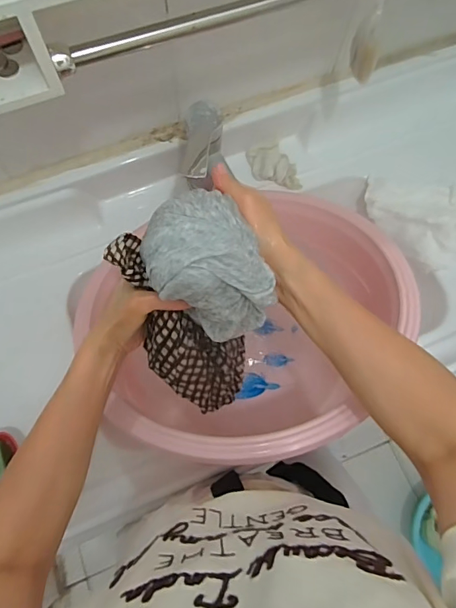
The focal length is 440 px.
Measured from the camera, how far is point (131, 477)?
0.590 meters

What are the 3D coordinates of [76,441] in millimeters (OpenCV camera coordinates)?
(-127, 113, 374)

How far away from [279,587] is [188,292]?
0.190 metres

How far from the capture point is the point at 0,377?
646 mm

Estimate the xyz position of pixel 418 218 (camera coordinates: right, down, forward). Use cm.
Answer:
(29.3, -13.6, 68.3)

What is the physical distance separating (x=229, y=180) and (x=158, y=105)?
0.248 m

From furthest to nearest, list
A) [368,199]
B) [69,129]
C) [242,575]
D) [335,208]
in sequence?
[368,199], [335,208], [69,129], [242,575]

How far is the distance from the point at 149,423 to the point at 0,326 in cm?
33.7

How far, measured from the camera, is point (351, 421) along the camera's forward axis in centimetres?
42.7

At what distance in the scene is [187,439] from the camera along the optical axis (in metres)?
0.446

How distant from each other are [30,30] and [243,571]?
0.407m

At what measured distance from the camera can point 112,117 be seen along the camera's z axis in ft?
1.893

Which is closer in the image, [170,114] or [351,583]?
[351,583]

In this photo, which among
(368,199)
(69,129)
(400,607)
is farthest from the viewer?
(368,199)

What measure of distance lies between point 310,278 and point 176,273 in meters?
0.124

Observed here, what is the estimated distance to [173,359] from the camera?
396mm

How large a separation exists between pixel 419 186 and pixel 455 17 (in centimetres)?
25.8

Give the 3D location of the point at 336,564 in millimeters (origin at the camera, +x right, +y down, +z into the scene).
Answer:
(63, 152, 279)

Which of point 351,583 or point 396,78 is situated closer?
point 351,583

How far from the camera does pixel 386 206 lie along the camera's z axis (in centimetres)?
69.7

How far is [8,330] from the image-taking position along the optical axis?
653 mm

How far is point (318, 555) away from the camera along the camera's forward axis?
0.945 ft

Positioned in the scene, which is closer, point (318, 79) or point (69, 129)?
point (69, 129)
